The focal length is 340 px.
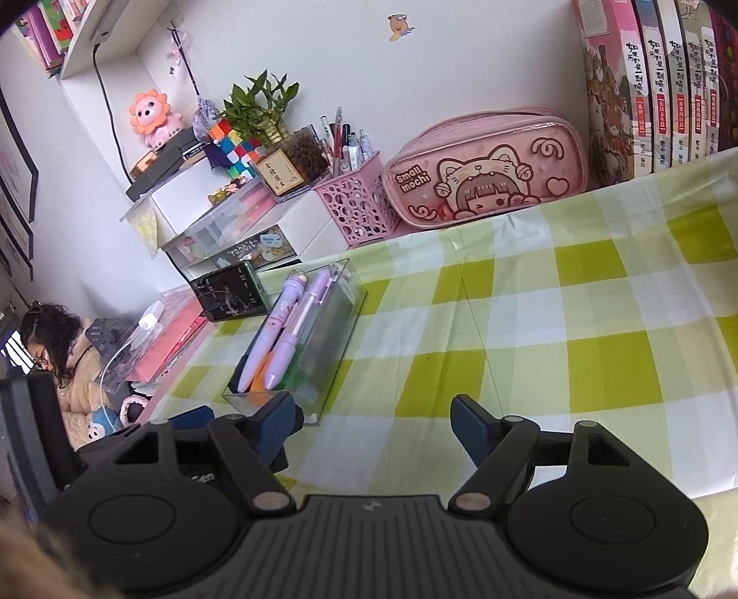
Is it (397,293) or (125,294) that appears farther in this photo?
(125,294)

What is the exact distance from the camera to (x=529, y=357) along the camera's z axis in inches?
7.76

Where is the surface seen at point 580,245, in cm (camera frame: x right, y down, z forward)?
(17.7, -6.3, 24.7)

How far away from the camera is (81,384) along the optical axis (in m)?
0.833

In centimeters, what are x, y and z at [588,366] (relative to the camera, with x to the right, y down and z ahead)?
(12.5, 2.7, 16.9)

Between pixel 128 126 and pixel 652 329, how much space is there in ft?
2.201

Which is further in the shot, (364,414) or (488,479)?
(364,414)

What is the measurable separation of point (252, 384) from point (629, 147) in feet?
1.121

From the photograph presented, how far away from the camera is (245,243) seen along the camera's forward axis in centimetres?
39.5

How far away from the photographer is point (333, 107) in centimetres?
38.7

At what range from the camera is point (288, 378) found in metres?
0.225

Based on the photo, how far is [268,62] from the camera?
0.352m

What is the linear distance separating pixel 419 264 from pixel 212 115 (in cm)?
38.4

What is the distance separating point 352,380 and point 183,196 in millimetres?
336

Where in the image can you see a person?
[51, 350]

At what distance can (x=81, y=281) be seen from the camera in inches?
40.82

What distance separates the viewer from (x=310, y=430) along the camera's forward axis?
0.239 m

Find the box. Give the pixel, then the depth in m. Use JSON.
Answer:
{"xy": [332, 332], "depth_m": 0.283}

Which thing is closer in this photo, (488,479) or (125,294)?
(488,479)
